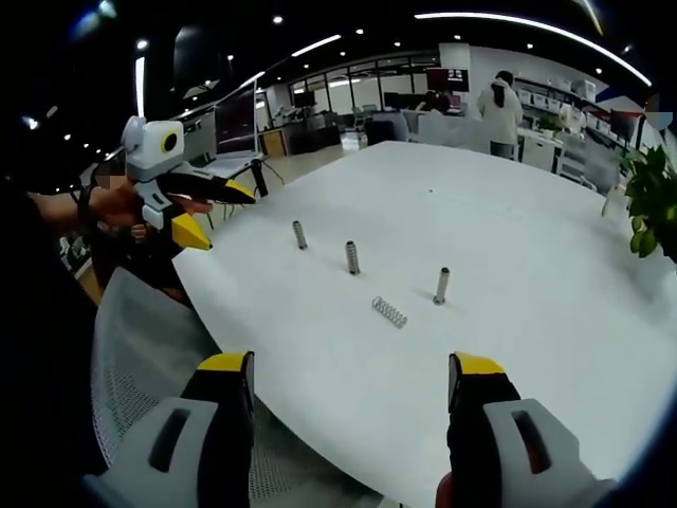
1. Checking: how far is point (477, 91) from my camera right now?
274.2 centimeters
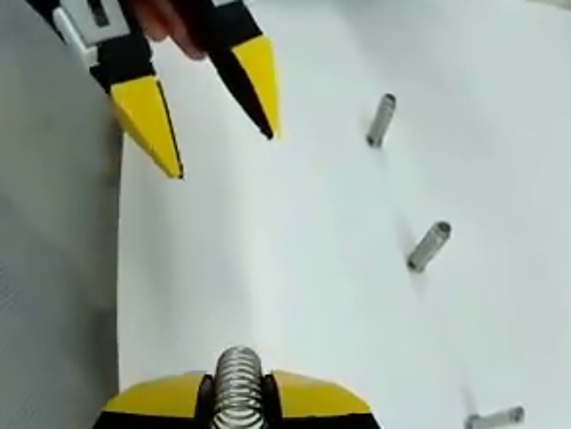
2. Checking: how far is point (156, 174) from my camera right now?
34.4 centimeters
